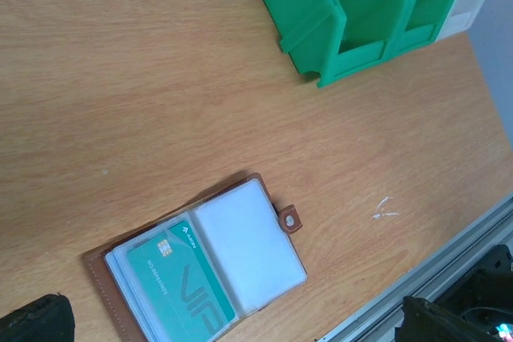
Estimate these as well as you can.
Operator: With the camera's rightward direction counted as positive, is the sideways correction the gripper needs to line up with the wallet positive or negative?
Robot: Negative
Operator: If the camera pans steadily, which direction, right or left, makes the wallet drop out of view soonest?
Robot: Right
